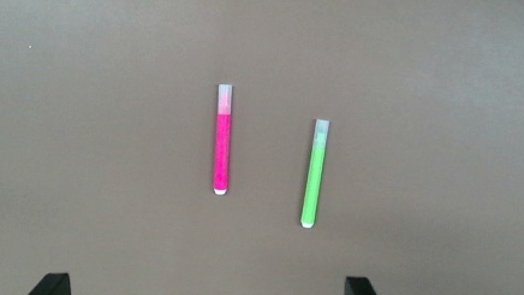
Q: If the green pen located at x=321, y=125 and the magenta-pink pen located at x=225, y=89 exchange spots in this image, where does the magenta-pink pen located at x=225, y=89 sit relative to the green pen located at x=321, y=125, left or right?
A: Right
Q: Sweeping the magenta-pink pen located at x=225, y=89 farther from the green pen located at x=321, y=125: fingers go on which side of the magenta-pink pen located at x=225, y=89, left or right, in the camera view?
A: Right
